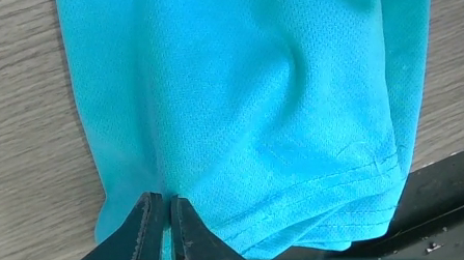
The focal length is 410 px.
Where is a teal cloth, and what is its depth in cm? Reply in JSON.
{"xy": [246, 41], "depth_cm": 15.5}
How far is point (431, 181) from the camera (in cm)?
23.7
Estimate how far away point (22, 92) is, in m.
0.17
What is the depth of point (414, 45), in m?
0.18
